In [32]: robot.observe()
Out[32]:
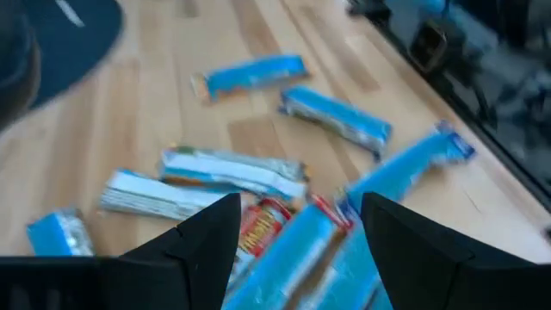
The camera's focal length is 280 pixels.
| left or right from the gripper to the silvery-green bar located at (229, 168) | left |
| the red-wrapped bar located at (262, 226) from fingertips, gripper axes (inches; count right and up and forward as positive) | (-1, -2, +3) |
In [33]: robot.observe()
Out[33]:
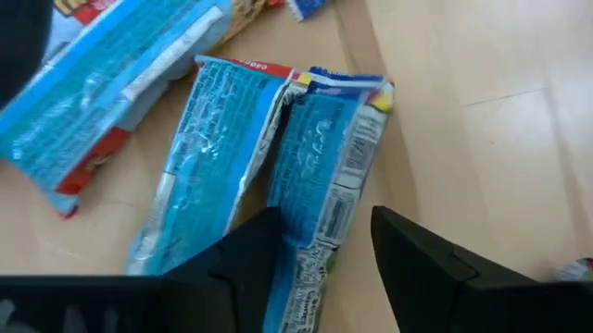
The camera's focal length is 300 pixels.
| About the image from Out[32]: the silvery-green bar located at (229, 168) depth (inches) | 9 |
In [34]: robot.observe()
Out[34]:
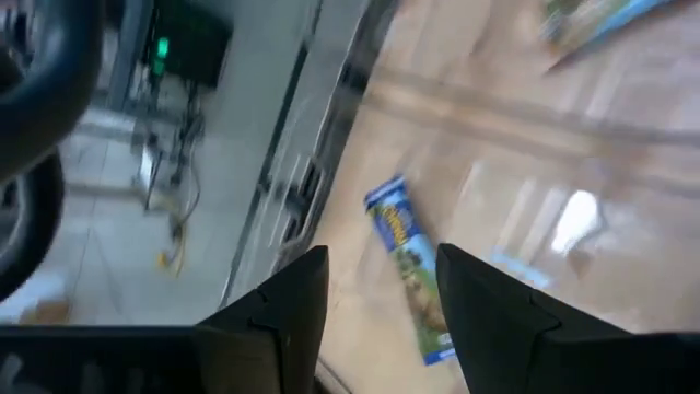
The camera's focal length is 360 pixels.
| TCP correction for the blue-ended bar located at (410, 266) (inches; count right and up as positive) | (+1, -3) |
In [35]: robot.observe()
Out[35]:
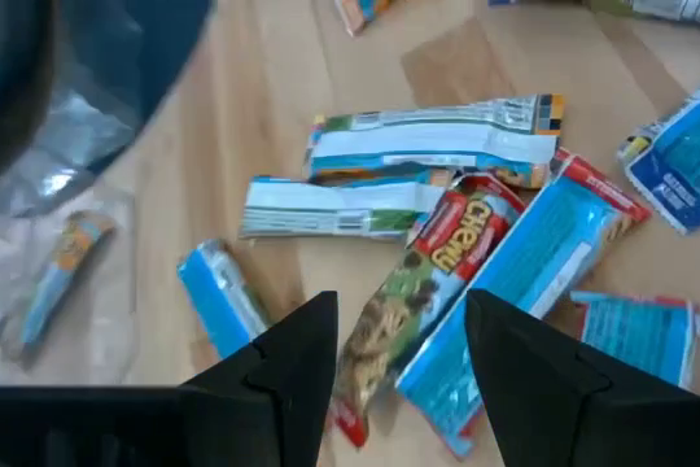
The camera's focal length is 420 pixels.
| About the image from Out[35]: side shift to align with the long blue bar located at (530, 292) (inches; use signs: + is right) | +2 |
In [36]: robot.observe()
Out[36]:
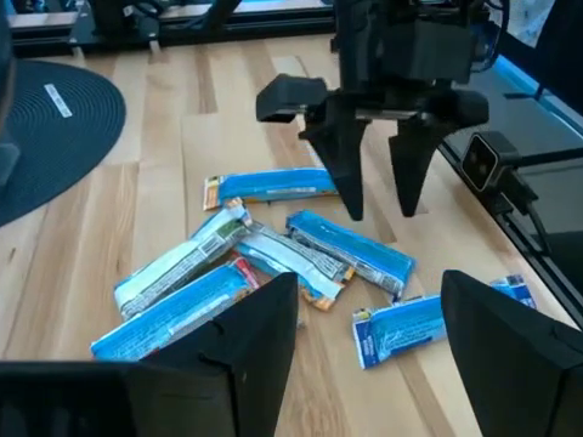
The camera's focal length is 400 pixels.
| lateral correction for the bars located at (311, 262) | left |
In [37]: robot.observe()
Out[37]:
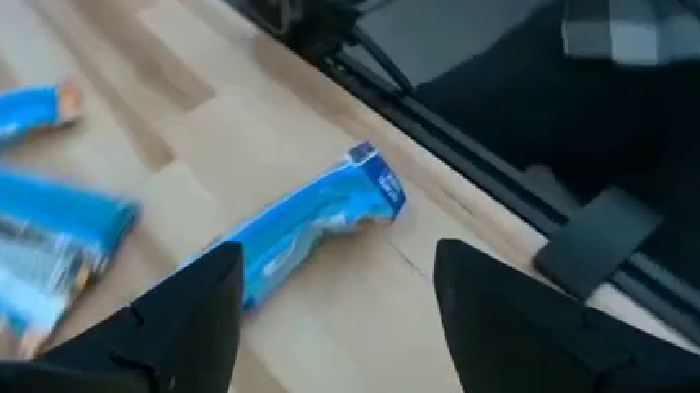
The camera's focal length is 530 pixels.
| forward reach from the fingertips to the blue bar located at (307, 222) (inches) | 4 |
